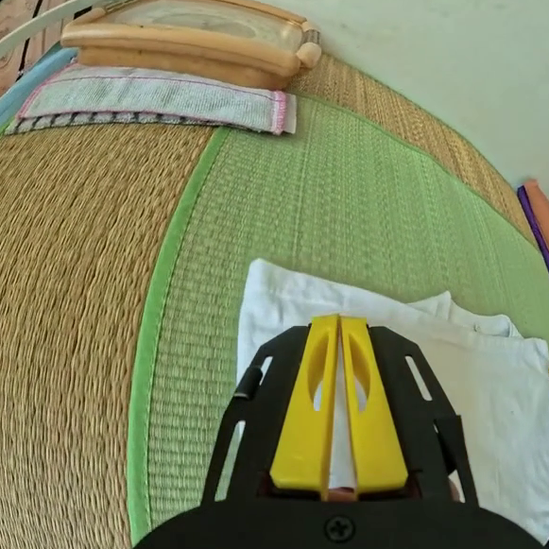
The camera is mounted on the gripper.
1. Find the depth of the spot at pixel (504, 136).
Somewhere near 704mm.
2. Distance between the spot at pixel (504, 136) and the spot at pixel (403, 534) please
Approximately 1227mm.
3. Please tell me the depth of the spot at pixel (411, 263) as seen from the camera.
Somewhere near 352mm.
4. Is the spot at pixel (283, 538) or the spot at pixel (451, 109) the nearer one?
Should be the spot at pixel (283, 538).
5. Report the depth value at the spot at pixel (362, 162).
It's 422mm away.
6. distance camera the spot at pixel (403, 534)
It's about 31mm away.
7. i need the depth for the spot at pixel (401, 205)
Maybe 408mm.
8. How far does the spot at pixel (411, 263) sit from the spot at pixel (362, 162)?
That's roughly 195mm.
